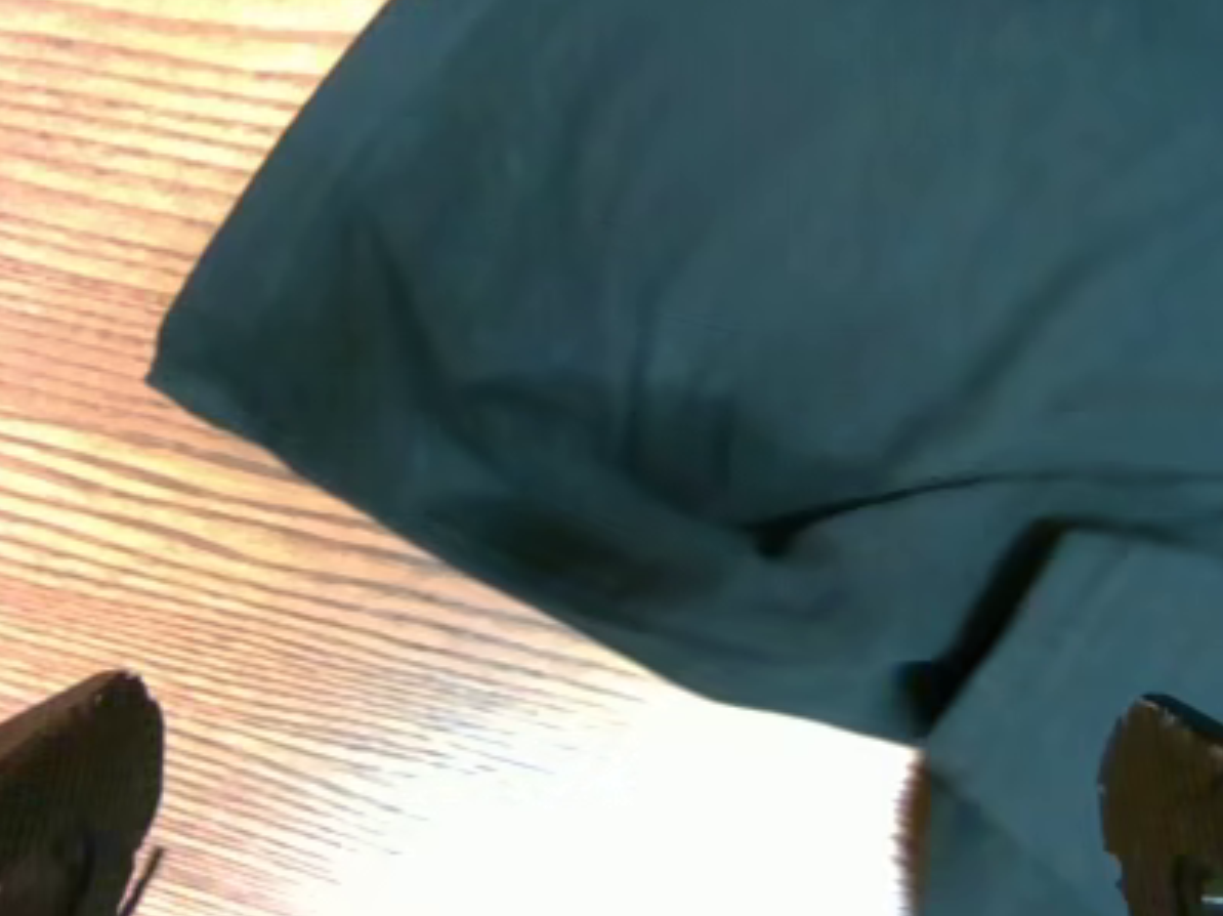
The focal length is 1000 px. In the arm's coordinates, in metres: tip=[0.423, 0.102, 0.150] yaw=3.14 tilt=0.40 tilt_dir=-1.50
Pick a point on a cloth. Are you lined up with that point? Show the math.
Cloth: pixel (914, 256)
Going straight down, the gripper lands at: (655, 475)
Error right in the image ≈ 0.063 m
Error up in the image ≈ 0.055 m
Image right, in the arm's axes = (cos(yaw), sin(yaw)) = (cos(3.14), sin(3.14)) = (-1.000, 0.002)
Image up, in the arm's axes = (-sin(yaw), cos(yaw)) = (-0.002, -1.000)
Move = error right × image right + error up × image up = 0.063 × (-1.000, 0.002) + 0.055 × (-0.002, -1.000) = (-0.063, -0.055) m
Target = tip + move = (0.423, 0.102) + (-0.063, -0.055) = (0.360, 0.047) m
Distance to move = √((-0.063)² + (-0.055)²) = 0.084 m
Lined up (within 0.02 m)? 0.084 ≥ 0.02, so no
